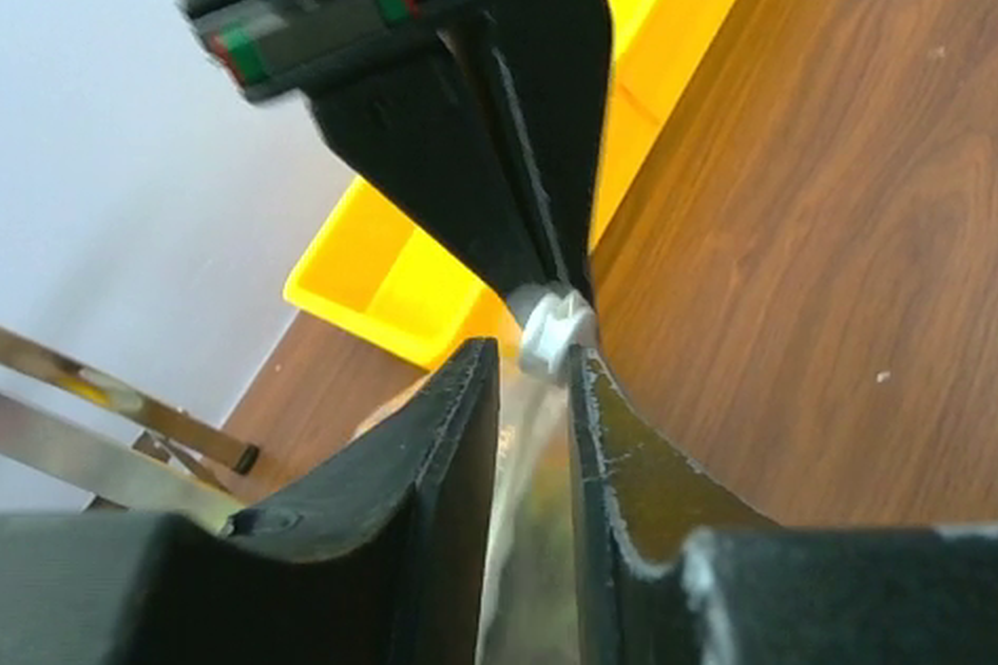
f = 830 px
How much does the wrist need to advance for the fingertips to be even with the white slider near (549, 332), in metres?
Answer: 0.009 metres
